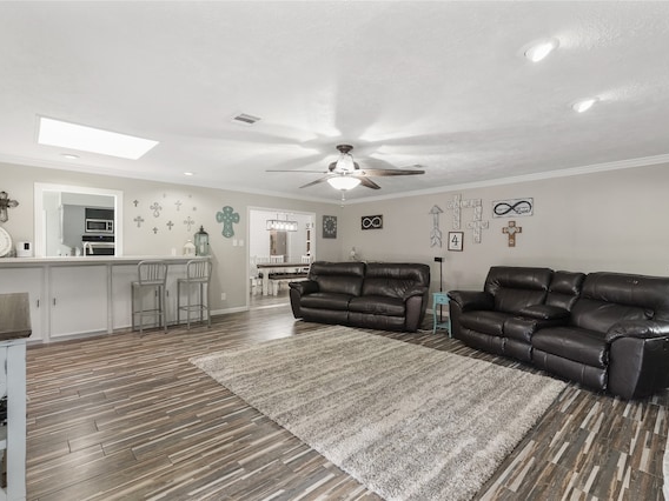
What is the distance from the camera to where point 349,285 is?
598cm

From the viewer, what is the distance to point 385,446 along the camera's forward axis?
84.3 inches

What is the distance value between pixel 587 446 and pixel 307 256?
9216mm

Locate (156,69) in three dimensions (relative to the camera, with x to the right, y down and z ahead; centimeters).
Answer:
(-114, -115, 207)

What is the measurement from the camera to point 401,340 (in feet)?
15.0

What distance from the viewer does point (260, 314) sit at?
617 cm

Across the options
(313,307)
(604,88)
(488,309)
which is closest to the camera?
(604,88)

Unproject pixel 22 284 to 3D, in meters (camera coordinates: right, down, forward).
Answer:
(-3.89, 0.42, 4.00)

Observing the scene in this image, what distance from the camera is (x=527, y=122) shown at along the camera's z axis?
3.05 m

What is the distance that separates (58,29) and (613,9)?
2736 millimetres

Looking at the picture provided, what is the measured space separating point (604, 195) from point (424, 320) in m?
3.12

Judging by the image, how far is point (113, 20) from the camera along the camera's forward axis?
1593mm

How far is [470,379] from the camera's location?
3.25m

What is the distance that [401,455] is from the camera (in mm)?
2047

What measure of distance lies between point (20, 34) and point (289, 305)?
605 cm

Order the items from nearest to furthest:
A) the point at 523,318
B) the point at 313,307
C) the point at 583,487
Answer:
the point at 583,487
the point at 523,318
the point at 313,307

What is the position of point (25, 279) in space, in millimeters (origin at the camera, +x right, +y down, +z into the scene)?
(-3874, 364, 4011)

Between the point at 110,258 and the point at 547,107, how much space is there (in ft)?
17.5

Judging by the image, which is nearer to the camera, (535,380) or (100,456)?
(100,456)

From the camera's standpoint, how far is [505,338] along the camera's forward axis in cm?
380

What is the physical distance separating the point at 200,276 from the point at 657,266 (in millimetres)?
6294

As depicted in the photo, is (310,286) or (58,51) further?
(310,286)

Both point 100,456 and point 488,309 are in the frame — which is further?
point 488,309
